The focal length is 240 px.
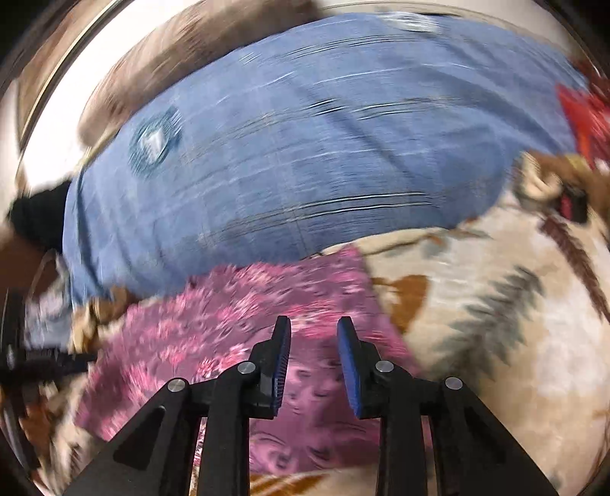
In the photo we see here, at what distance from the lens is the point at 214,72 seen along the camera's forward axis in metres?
0.317

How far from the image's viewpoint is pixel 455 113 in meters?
0.280

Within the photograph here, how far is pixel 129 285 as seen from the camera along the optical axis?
1.368ft

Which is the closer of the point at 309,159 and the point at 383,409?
the point at 383,409

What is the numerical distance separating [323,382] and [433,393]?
107 millimetres

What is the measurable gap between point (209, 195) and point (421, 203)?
0.345 metres

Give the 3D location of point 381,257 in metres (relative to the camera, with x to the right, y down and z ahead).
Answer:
(0.097, -0.004, 0.307)

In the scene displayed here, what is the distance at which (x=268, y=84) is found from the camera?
31.1 cm

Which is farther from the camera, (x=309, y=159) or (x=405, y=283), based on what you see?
(x=309, y=159)

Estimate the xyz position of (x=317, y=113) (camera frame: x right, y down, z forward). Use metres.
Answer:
(0.012, -0.227, 0.311)

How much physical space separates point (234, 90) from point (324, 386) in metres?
0.452

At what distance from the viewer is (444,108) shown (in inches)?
11.02

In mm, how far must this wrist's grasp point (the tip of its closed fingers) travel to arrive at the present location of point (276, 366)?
49

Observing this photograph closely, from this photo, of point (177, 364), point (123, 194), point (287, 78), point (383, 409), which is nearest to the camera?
point (383, 409)

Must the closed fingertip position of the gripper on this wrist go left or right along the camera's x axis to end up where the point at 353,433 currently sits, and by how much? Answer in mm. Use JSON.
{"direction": "right", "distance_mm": 26}

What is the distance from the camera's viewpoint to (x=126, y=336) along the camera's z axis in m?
0.300

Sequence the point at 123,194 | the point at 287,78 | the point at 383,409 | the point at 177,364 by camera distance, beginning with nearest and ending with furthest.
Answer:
the point at 383,409 → the point at 177,364 → the point at 287,78 → the point at 123,194

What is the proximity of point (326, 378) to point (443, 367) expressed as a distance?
100 millimetres

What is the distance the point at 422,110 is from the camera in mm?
282

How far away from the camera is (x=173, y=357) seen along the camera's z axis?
8.64 inches

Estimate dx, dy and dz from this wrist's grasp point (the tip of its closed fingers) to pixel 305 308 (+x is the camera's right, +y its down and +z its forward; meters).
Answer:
(-0.006, 0.012, 0.104)

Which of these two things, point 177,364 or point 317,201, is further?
point 317,201

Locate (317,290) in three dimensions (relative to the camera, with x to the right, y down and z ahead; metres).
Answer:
(0.008, 0.033, 0.254)

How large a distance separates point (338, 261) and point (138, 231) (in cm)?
40.0

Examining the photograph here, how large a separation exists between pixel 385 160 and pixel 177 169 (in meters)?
0.354

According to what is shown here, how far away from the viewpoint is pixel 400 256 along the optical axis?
0.966 feet

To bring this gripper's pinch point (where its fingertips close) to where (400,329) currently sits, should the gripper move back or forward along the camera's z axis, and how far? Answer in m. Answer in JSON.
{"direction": "forward", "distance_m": 0.069}
